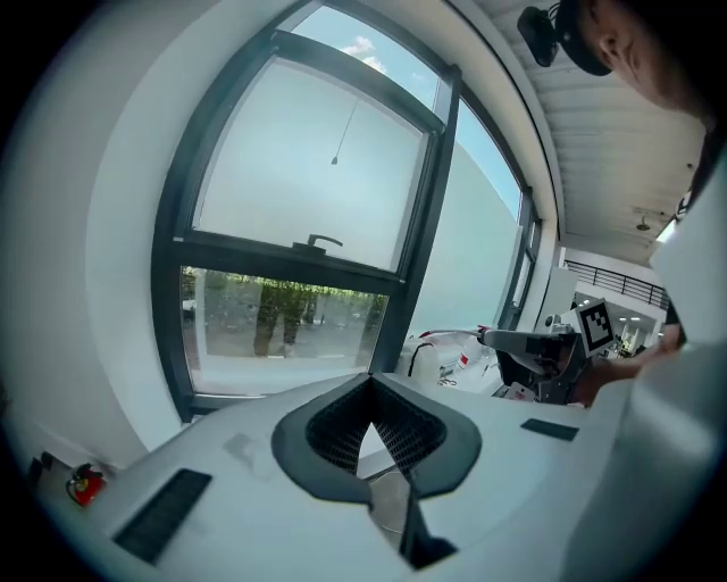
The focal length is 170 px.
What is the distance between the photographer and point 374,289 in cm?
72.2

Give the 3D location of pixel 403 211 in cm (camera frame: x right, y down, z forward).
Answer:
(17.3, -36.9, 76.4)

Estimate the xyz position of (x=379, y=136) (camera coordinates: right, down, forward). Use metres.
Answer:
(0.056, -0.677, 0.610)

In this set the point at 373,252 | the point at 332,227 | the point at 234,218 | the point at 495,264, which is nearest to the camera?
the point at 234,218

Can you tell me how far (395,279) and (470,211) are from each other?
32.61 inches

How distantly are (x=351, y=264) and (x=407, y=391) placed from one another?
58.4cm

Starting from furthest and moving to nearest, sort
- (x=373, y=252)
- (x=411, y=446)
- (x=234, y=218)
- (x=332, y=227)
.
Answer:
(x=373, y=252), (x=332, y=227), (x=234, y=218), (x=411, y=446)

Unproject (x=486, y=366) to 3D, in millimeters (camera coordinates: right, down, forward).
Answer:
(1100, 712, 1317)

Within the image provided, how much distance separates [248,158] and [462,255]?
1.25 m

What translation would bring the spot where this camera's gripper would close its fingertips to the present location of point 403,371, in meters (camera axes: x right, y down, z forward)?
(0.184, 0.377, 0.732)

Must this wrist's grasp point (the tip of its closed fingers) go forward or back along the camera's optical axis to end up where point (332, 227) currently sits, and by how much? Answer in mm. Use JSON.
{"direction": "forward", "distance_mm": 512}

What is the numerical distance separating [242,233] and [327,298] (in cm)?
41.8

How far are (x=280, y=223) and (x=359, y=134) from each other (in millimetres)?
497

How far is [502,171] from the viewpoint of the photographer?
1.21 m

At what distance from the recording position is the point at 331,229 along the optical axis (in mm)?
622

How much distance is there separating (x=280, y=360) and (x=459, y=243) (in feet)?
4.04

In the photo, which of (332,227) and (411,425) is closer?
(411,425)

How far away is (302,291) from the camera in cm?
68.0

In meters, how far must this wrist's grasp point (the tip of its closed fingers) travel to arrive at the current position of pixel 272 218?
0.60

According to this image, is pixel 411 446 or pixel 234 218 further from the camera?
pixel 234 218

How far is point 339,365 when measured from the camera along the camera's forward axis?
86.7 cm

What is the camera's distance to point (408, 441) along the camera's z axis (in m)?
0.07

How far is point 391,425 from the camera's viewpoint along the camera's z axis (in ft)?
0.27

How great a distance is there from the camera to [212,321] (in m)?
0.53

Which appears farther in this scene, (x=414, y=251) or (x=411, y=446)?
(x=414, y=251)

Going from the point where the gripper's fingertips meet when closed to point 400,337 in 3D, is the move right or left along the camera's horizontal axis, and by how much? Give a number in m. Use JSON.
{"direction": "right", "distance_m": 0.155}

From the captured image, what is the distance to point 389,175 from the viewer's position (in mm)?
683
